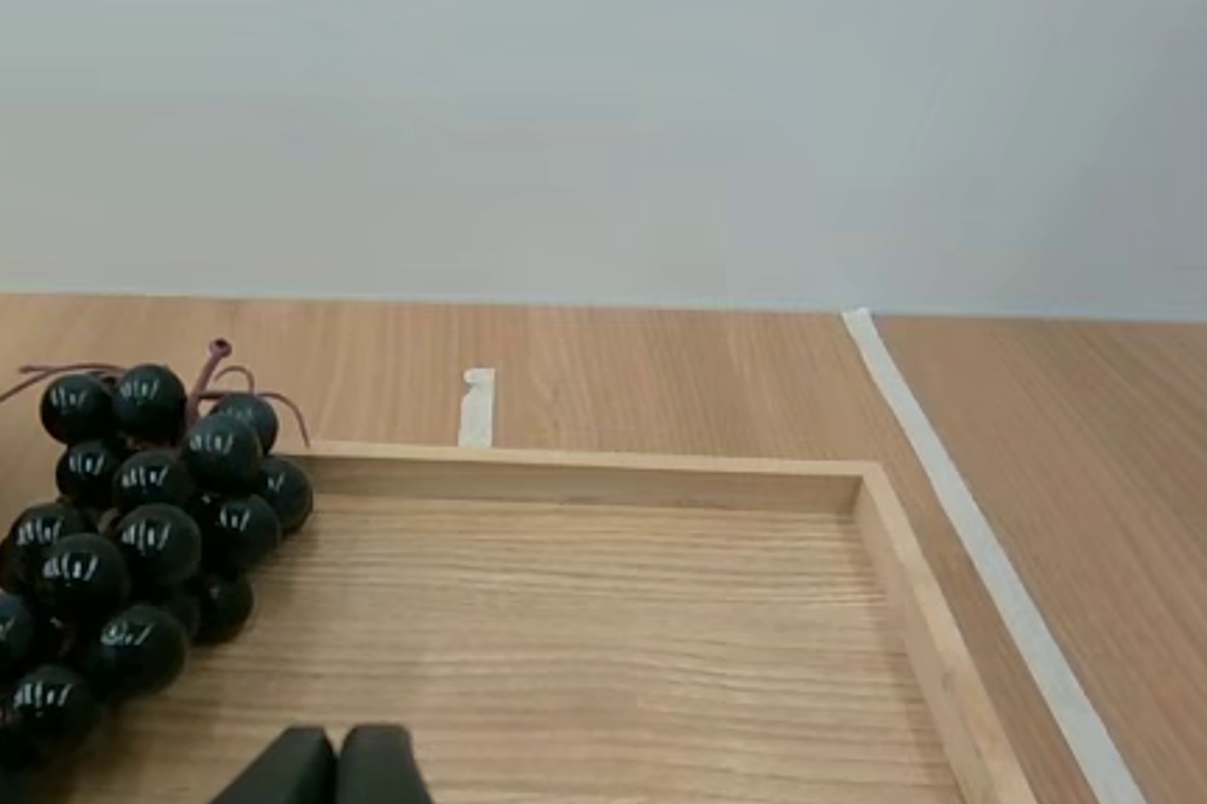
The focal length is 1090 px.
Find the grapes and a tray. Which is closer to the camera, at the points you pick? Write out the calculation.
Grapes: pixel (110, 570), depth ≈ 23.9 cm
Tray: pixel (683, 671), depth ≈ 28.7 cm
Depths: 23.9 < 28.7
Closer: grapes
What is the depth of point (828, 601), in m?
0.309
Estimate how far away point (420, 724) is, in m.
0.271
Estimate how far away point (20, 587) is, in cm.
25.1
